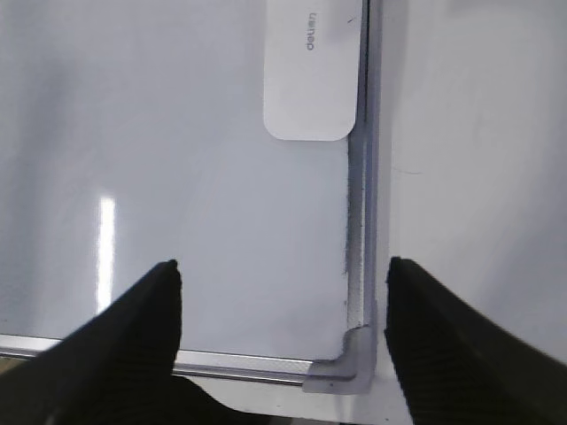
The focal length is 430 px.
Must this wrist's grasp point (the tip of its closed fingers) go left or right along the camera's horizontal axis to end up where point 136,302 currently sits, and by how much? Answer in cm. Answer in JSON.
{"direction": "left", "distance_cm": 3.0}

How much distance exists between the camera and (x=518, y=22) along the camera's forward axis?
28.6 centimetres

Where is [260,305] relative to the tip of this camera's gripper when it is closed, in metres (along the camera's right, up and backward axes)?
(-0.017, -0.055, -0.202)

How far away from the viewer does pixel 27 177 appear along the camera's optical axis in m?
0.36

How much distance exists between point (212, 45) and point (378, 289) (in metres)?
0.22

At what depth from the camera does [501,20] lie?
287 mm

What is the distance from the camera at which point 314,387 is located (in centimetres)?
30.5

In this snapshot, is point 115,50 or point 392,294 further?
point 115,50

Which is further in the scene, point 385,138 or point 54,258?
point 54,258

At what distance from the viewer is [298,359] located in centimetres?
31.5

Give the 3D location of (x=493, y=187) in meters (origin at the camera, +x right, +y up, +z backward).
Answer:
(0.141, 0.006, -0.295)

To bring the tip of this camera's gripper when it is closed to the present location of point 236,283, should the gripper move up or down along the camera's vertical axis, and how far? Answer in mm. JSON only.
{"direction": "down", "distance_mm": 40}

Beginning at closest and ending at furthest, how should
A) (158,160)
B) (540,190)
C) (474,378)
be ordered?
1. (474,378)
2. (540,190)
3. (158,160)

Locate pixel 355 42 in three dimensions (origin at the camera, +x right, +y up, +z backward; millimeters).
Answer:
(43, 95, -269)

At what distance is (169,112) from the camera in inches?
13.07

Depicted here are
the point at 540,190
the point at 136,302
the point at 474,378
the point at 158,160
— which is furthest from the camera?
the point at 158,160

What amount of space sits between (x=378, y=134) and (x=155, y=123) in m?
0.17

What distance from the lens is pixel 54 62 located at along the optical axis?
0.35 m

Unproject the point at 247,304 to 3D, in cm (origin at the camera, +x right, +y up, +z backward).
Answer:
(-2.8, -8.1, -32.5)

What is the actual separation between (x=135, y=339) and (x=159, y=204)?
0.26 meters

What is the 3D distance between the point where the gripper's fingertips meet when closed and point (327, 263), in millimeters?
194

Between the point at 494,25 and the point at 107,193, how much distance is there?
0.30m

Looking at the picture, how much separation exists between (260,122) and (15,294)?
0.25m

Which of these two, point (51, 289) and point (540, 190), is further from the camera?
point (51, 289)

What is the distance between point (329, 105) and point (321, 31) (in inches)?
1.82

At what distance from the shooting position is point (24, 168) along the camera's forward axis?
0.36 m

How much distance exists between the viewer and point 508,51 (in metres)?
0.29
